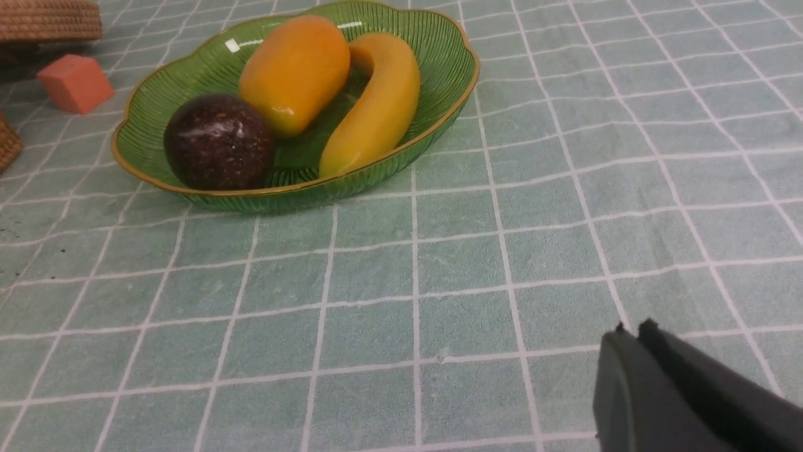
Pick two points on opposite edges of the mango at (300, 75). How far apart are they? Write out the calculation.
Real size ≈ 6.3 cm
Edge pixels: (263, 40), (330, 102)
Size in the image = √((330 - 263)² + (102 - 40)²) = 91 px
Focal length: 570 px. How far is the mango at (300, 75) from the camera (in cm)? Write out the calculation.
Distance from the camera = focal length · real size / size in the image = 570 · 6.3 / 91 = 39.5 cm
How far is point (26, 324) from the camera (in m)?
0.315
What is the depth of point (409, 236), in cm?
32.0
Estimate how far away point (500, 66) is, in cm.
44.5
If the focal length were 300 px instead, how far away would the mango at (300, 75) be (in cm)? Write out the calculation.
Distance from the camera = focal length · real size / size in the image = 300 · 6.3 / 91 = 20.8 cm
